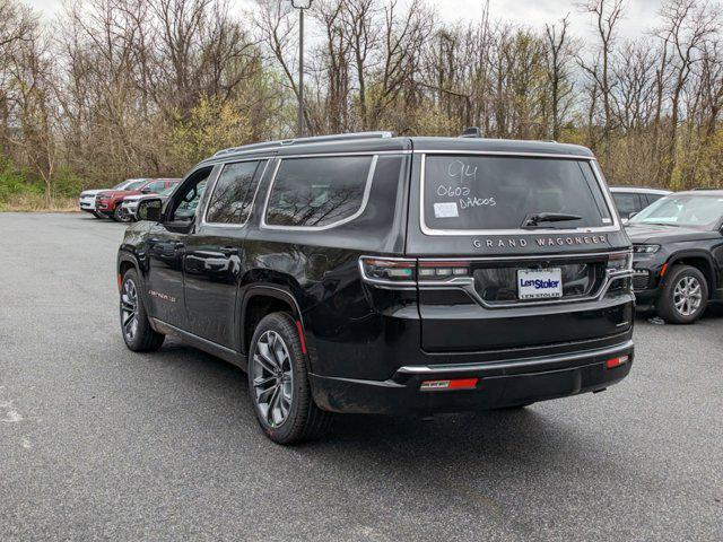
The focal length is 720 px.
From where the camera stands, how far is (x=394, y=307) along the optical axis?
361cm

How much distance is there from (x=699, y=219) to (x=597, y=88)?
30.7 meters

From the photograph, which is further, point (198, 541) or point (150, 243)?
point (150, 243)

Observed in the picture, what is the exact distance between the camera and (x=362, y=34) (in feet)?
134

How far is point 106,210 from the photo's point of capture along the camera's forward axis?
29453 millimetres

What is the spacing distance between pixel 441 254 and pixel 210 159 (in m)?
2.96

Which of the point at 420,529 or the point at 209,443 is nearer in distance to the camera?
the point at 420,529

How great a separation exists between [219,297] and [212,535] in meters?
2.13

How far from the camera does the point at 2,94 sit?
46.1 metres

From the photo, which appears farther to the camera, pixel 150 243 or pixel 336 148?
pixel 150 243

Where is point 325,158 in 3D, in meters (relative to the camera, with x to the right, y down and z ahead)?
(-0.22, -0.69, 4.42)

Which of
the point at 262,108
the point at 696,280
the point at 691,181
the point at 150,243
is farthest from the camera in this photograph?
the point at 262,108

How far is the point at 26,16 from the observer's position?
154 ft

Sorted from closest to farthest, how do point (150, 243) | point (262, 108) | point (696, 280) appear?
point (150, 243) → point (696, 280) → point (262, 108)

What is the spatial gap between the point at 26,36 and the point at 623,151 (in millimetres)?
38084

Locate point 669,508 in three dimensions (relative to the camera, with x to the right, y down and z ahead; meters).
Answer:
(1.54, 1.19, 3.59)

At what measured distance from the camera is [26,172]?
50.4 meters

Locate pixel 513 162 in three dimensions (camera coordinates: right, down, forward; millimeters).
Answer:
(846, -607, 4008)

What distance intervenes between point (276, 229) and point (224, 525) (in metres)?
1.89

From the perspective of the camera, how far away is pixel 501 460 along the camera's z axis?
4.25m

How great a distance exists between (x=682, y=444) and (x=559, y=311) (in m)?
1.44

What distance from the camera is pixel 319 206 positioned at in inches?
169

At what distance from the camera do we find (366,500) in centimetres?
366
